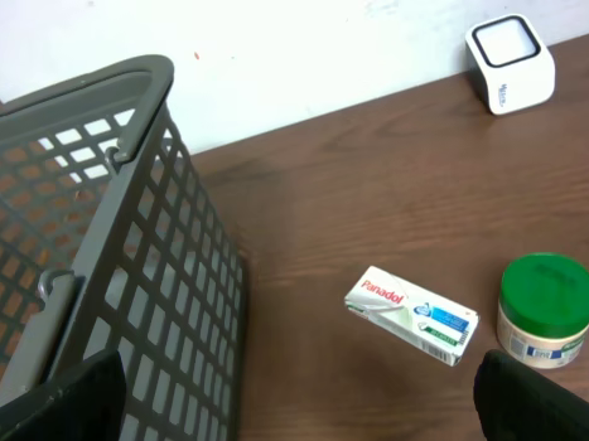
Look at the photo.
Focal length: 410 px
(1) Distance of the white Panadol box near column 416, row 314 from the gripper fingertips? Answer in a sentence.
Solution: The white Panadol box near column 416, row 314 is located 31.7 cm from the end effector's fingertips.
(2) Distance of the green-lidded jar near column 548, row 294 from the gripper fingertips? Answer in a sentence.
Solution: The green-lidded jar near column 548, row 294 is located 28.4 cm from the end effector's fingertips.
